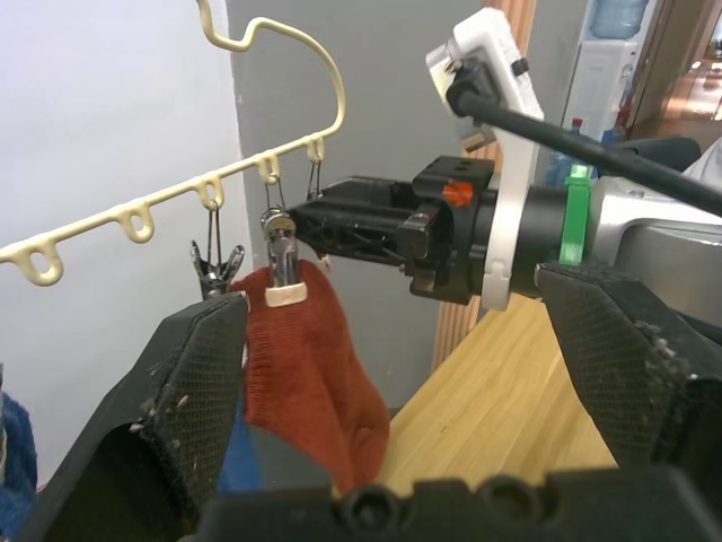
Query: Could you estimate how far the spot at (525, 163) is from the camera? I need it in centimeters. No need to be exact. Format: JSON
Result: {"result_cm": 16}
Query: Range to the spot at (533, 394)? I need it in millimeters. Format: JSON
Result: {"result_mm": 423}
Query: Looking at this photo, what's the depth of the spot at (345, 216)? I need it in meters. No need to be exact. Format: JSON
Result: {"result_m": 0.19}
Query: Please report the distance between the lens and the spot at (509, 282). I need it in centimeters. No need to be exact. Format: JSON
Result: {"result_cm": 17}
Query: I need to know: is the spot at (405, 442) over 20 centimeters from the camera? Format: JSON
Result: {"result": true}
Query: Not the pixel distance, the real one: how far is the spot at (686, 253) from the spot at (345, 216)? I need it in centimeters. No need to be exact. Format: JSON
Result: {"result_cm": 12}
